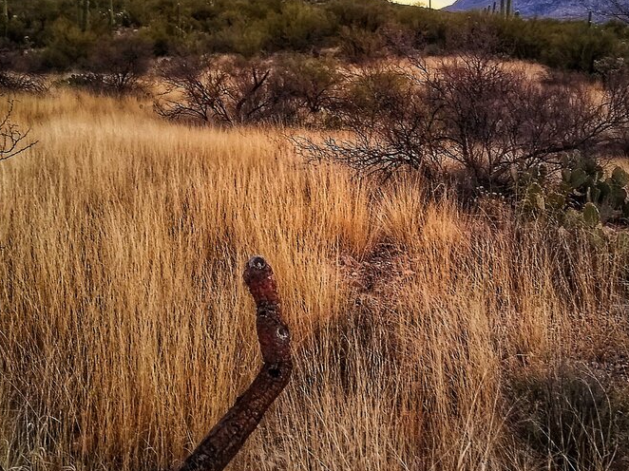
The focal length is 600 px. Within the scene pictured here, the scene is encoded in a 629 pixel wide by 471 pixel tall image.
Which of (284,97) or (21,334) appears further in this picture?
(284,97)

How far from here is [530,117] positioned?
6.27 metres

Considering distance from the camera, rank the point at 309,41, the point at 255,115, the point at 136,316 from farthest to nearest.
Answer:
the point at 309,41
the point at 255,115
the point at 136,316

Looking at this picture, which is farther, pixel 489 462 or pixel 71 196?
pixel 71 196

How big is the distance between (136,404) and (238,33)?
18.3m

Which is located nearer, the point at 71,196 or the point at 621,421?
the point at 621,421

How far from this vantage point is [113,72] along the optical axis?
610 inches

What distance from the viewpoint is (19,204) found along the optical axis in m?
4.57

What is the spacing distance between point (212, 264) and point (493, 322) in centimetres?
186

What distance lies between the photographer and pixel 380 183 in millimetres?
5967

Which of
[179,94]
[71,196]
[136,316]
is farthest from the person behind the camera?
[179,94]

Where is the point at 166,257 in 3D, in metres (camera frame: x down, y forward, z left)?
(0.12, 3.72, 0.88)

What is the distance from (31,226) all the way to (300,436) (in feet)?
9.30

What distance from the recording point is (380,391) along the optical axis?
2.40 m

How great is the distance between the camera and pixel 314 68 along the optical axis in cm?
1277

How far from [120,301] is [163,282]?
0.34 m

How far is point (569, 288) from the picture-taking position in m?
3.78

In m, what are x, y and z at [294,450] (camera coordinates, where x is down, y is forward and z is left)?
(0.74, 2.18, 0.06)

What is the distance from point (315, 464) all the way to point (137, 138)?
21.9ft

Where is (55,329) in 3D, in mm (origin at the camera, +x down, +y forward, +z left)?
(461, 3171, 1291)

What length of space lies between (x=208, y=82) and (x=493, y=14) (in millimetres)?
16564

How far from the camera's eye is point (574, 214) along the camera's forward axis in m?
4.42

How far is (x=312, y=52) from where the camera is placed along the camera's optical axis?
61.7ft
